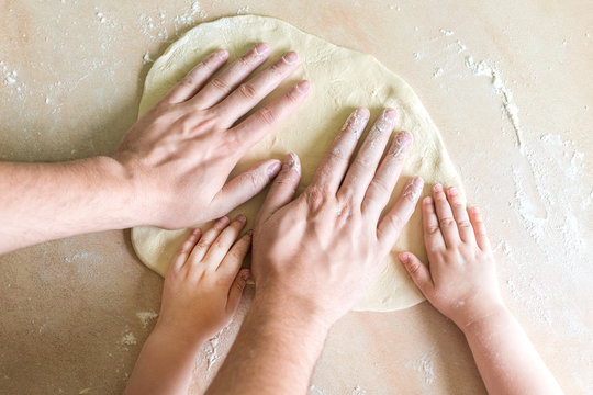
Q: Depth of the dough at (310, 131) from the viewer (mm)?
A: 500
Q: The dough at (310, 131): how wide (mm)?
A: 247
